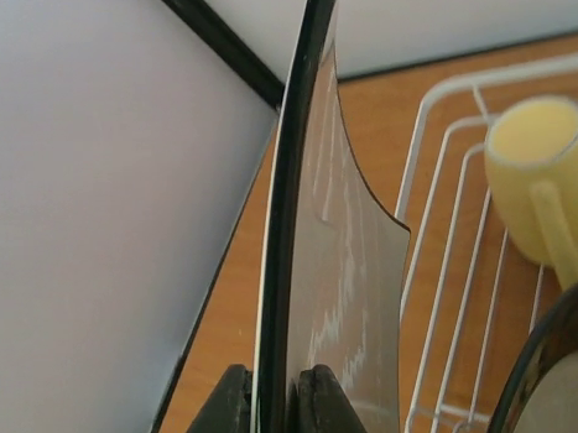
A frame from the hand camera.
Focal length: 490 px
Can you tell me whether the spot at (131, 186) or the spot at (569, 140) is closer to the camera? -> the spot at (569, 140)
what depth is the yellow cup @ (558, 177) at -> 286 mm
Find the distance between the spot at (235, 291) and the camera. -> 558 mm
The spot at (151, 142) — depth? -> 592 mm
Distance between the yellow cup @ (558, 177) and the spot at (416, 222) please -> 177 mm
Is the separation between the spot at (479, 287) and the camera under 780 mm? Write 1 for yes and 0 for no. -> 1
